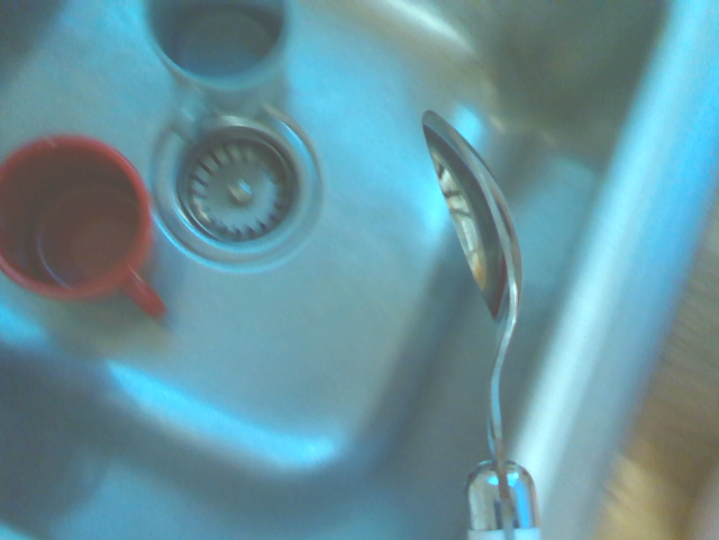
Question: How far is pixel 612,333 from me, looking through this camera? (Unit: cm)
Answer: 30.0 cm

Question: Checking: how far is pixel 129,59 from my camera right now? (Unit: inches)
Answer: 18.9 in

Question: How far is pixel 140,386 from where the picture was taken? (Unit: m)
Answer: 0.467 m

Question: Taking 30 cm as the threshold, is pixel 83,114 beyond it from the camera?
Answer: Yes

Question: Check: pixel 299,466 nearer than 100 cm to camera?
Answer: Yes

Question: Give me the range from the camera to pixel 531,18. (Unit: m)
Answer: 0.468 m

